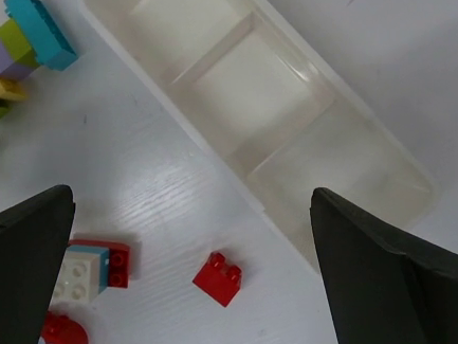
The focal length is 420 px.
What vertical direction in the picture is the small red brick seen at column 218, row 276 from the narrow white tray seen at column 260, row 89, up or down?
down
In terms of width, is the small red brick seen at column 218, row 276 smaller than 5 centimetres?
yes
